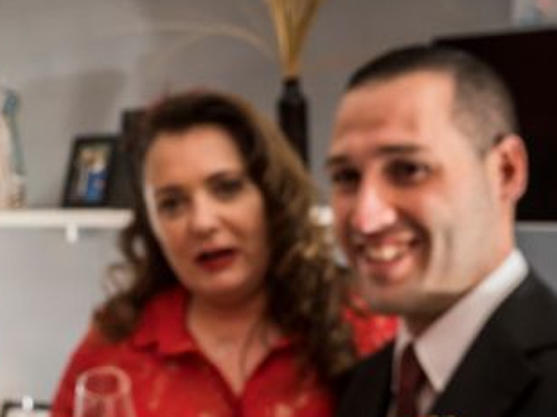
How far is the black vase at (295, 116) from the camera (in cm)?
259.8
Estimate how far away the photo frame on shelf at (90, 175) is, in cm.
340.6
